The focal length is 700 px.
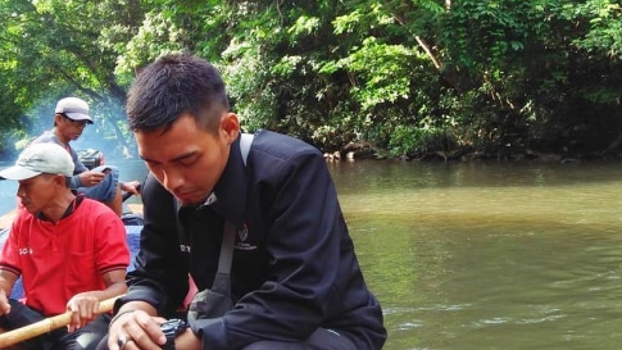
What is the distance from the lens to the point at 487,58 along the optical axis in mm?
14212

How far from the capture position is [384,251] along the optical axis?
22.0 feet

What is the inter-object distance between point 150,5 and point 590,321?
61.3 feet

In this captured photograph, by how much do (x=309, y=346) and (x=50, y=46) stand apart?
26.0 meters

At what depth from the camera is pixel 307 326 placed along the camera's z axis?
1.68 m

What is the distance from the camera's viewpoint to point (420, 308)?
4.88m

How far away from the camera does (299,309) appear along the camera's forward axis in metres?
1.67

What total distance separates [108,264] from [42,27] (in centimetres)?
2496

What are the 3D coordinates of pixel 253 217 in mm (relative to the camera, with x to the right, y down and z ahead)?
(-148, 108, 1777)

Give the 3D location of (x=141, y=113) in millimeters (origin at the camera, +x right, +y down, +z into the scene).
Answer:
(-408, -148, 1671)

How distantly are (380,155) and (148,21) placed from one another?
757cm

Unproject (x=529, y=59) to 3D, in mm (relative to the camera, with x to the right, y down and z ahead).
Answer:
(4604, -2439, 14784)

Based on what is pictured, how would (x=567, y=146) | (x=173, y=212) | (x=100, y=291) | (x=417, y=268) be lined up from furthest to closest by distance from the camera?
(x=567, y=146) → (x=417, y=268) → (x=100, y=291) → (x=173, y=212)

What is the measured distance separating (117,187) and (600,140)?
14.0 meters

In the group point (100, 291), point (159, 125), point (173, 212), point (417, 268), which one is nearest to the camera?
point (159, 125)

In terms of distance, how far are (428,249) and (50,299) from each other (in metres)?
4.46

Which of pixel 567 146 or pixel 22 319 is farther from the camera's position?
pixel 567 146

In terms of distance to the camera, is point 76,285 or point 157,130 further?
point 76,285

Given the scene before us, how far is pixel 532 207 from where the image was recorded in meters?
8.79

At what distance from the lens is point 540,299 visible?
4858 millimetres

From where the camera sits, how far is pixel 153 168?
1.75 m

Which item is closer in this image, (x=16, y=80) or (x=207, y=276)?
(x=207, y=276)

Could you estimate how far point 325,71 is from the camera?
54.1 feet
